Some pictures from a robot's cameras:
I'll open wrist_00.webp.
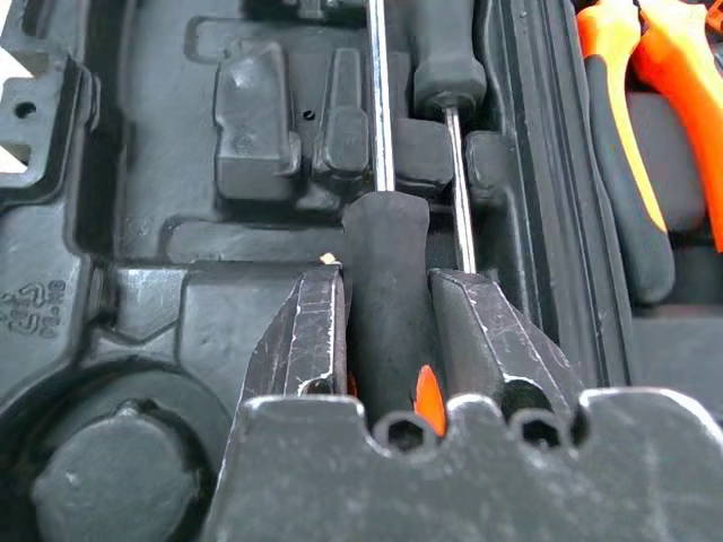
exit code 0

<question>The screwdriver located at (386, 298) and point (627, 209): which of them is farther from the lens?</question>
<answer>Point (627, 209).</answer>
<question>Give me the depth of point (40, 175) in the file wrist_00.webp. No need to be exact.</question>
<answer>About 11 cm.</answer>
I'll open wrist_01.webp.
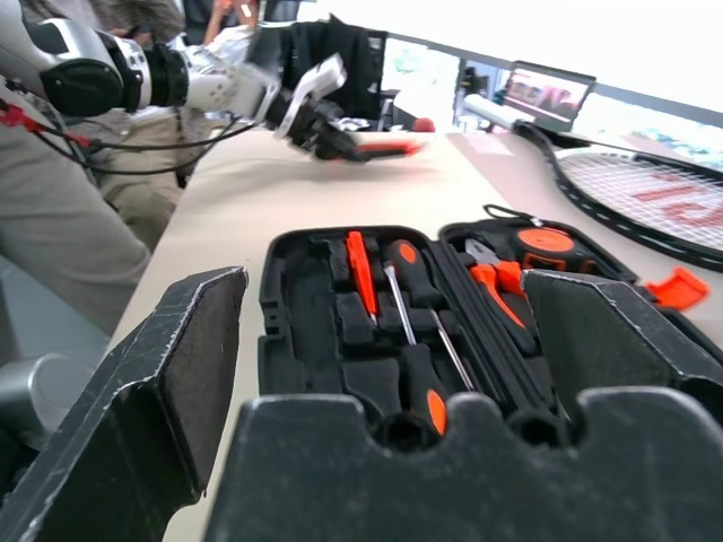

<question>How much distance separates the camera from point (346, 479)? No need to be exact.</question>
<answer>About 4 cm.</answer>
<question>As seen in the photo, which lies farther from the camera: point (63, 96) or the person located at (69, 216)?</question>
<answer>The person located at (69, 216).</answer>
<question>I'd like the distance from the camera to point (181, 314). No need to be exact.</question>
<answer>About 7 cm.</answer>
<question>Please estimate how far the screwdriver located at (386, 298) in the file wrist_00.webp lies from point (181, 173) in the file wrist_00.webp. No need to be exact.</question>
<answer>About 8 cm.</answer>
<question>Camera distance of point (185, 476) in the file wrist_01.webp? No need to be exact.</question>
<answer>About 7 cm.</answer>
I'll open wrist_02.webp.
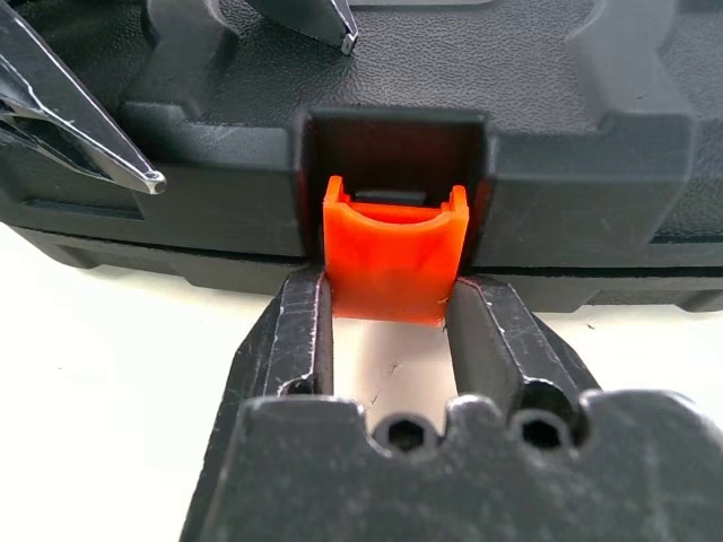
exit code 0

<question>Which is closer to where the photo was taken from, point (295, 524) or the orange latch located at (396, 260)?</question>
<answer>Point (295, 524).</answer>
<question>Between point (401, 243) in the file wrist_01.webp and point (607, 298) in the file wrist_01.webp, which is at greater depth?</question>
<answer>Point (401, 243) in the file wrist_01.webp.</answer>
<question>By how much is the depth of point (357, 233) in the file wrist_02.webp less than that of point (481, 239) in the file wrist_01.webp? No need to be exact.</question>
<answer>33 cm.</answer>
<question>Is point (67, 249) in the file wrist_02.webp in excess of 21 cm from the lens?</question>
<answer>No.</answer>
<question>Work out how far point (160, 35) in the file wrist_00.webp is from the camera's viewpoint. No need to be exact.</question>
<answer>About 15 cm.</answer>
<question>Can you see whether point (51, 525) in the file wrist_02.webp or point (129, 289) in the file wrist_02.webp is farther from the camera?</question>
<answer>Point (129, 289) in the file wrist_02.webp.</answer>
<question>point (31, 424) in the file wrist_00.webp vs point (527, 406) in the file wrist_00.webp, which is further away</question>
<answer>Point (31, 424) in the file wrist_00.webp.</answer>
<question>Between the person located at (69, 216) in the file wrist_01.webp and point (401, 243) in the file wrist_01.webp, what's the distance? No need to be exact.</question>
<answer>About 59 cm.</answer>
